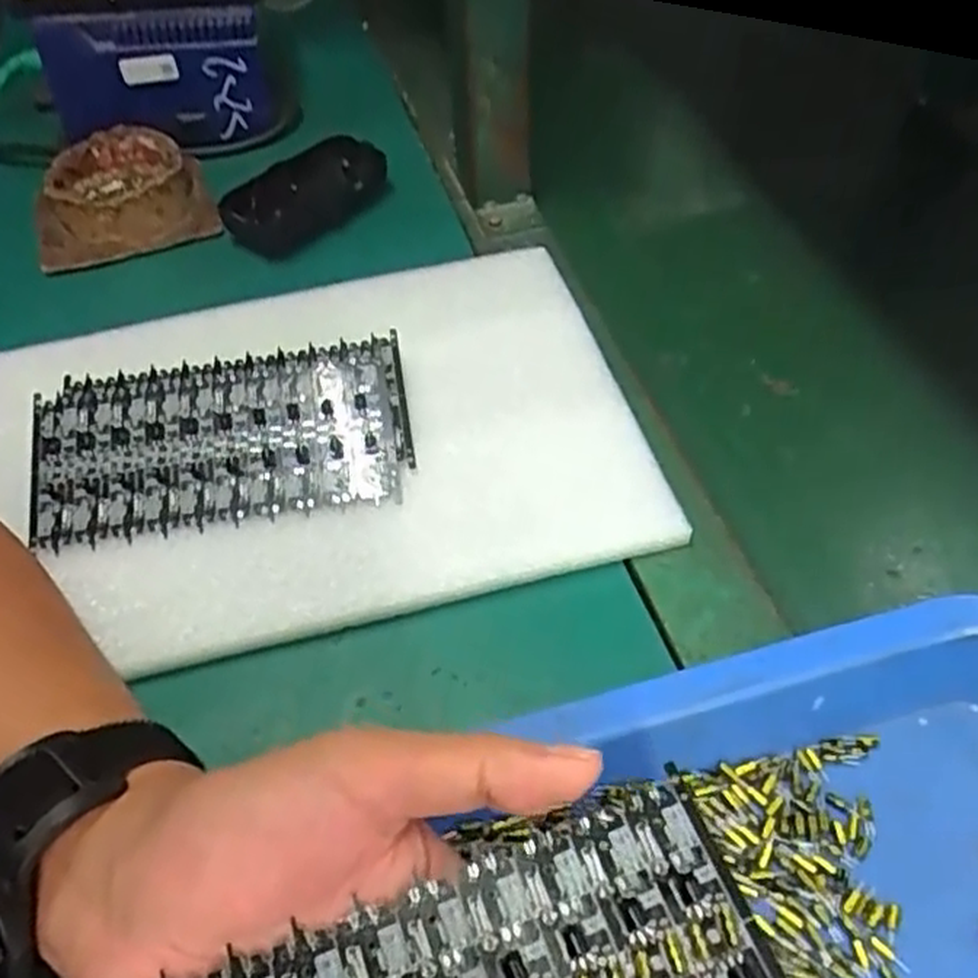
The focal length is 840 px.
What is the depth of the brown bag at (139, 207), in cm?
52.5
